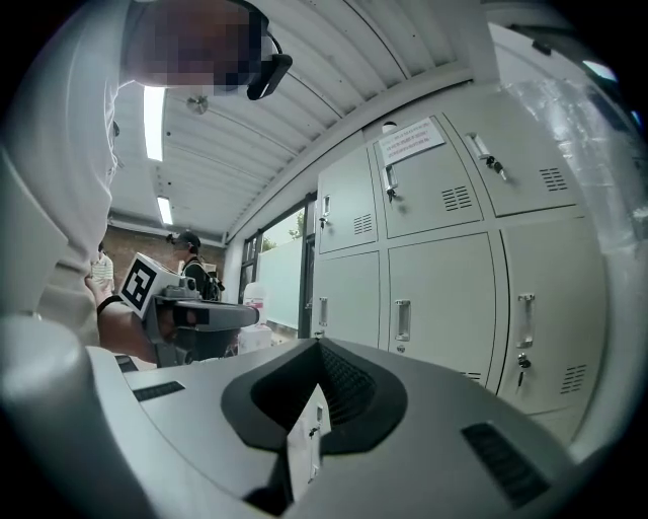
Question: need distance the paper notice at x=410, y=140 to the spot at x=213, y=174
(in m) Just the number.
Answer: 2.7

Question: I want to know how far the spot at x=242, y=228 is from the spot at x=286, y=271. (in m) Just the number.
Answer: 2.0

